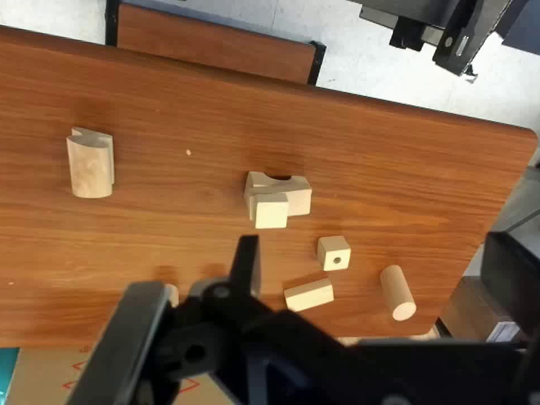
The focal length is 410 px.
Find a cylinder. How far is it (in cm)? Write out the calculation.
Position in the image: (397, 293)
Edges: (387, 267), (406, 318)
Apparent size = √((406 - 387)² + (318 - 267)²) = 54 px
Real size ≈ 6.9 cm
Distance from the camera = focal length · real size / apparent size = 410 · 6.9 / 54 = 52.4 cm
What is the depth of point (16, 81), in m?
0.325
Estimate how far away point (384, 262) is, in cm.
54.2
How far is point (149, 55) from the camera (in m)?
0.352
